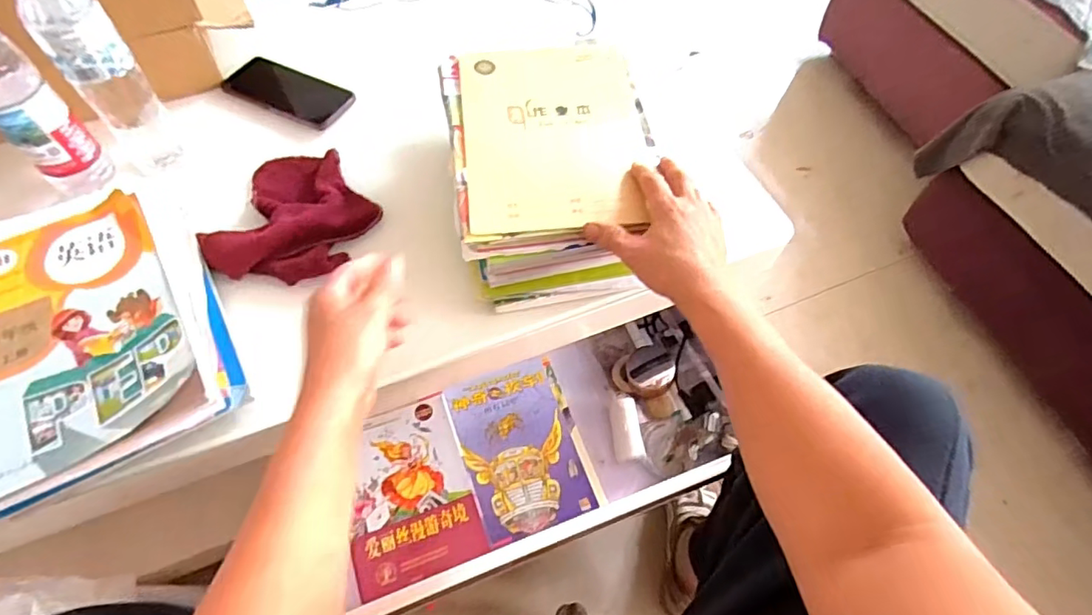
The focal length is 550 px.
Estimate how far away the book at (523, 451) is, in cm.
72.4
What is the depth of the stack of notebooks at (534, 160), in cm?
59.2
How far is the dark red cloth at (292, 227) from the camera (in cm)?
60.1
